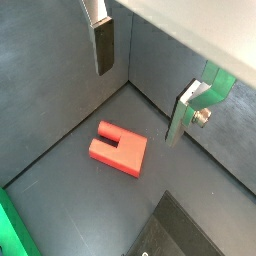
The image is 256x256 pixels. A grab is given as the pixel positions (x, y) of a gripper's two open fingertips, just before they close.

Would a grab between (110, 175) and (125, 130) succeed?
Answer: Yes

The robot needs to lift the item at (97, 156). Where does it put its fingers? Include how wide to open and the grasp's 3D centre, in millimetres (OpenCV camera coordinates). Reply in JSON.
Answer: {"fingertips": [[118, 180], [128, 130]], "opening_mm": 89, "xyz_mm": [-2, 37, 314]}

